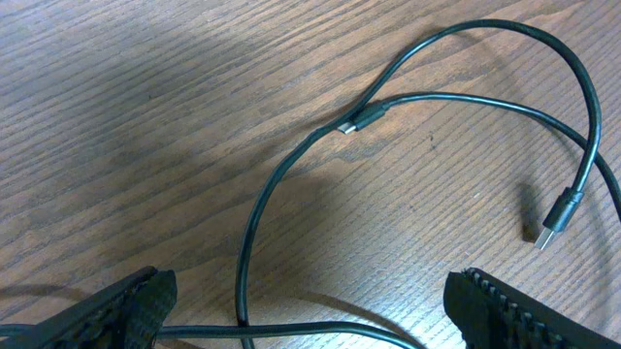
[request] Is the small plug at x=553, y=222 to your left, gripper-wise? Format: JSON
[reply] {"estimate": false}
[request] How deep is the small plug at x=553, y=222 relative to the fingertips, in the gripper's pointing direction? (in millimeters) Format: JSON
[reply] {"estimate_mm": 66}
